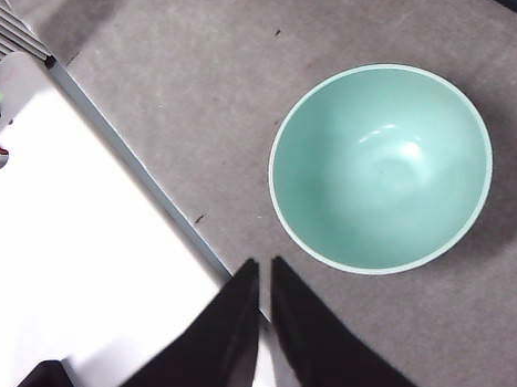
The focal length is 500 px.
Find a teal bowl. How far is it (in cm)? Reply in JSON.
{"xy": [380, 166], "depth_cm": 32.7}
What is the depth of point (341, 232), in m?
0.308
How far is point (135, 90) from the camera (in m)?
0.434
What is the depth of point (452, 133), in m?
0.298
